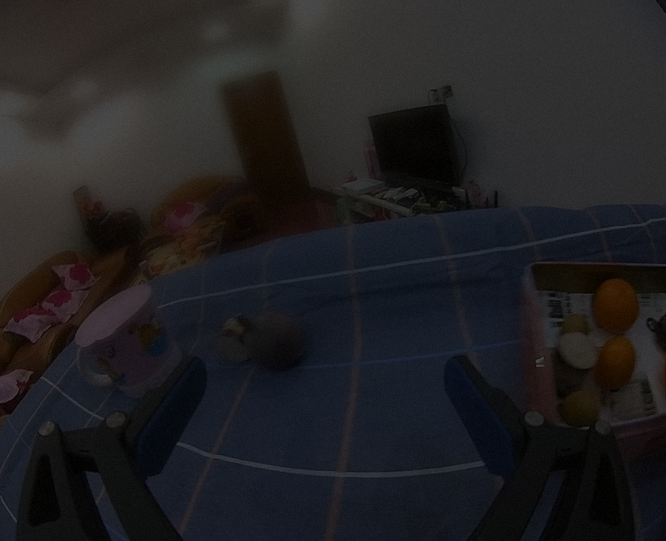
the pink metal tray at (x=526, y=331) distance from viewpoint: 17 cm
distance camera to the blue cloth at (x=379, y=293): 25 cm
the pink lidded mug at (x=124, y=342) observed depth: 20 cm
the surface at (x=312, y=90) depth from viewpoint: 291 cm
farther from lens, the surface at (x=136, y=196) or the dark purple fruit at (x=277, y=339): the surface at (x=136, y=196)
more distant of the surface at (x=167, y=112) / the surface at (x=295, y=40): the surface at (x=167, y=112)
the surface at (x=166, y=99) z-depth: 305 cm
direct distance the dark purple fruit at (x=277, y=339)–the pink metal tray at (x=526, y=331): 19 cm
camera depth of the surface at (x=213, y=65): 313 cm
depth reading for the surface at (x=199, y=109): 331 cm
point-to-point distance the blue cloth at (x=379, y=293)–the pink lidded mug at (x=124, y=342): 23 cm
